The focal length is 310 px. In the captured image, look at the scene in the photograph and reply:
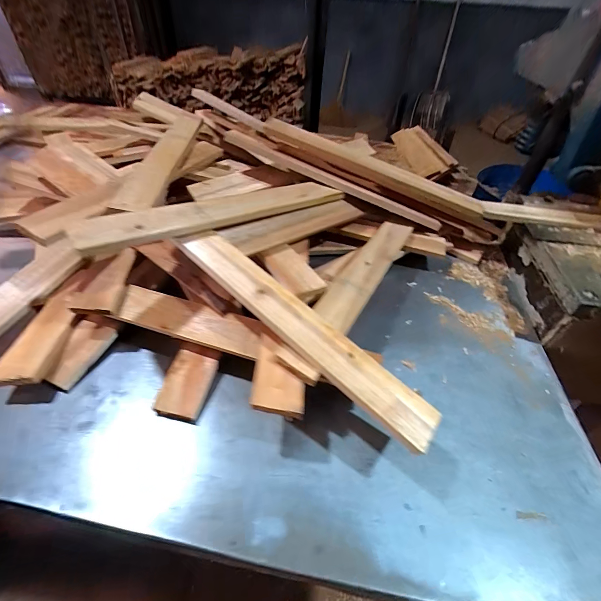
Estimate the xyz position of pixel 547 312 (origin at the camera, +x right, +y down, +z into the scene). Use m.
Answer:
(0.449, 0.022, 0.562)

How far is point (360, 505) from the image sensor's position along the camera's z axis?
1.182 ft

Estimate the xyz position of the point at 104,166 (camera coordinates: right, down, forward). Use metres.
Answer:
(-0.394, -0.268, 0.620)

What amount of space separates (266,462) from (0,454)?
322 millimetres

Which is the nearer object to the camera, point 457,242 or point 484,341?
point 484,341

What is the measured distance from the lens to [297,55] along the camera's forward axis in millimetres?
1563

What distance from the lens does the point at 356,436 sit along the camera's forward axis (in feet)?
1.37

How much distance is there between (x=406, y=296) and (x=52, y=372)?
1.983 feet

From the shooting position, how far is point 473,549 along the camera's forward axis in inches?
13.10

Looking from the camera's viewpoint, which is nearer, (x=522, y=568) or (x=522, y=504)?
(x=522, y=568)

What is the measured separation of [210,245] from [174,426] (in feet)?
0.84

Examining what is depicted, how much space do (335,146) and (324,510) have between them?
69.6 centimetres

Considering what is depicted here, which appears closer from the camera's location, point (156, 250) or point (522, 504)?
point (522, 504)

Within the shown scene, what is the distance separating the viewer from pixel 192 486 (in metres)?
0.36

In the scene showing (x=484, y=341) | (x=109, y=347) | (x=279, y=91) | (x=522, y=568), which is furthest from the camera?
(x=279, y=91)

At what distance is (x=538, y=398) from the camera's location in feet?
1.54

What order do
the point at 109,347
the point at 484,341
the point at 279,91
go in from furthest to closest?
the point at 279,91
the point at 484,341
the point at 109,347

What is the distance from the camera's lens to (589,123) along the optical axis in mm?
594

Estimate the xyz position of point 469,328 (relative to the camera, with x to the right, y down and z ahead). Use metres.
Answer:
(0.308, 0.051, 0.563)

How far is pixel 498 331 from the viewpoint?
1.849 feet

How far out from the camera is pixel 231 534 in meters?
0.33

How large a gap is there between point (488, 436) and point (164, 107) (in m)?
0.98

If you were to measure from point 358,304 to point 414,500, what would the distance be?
0.26 meters
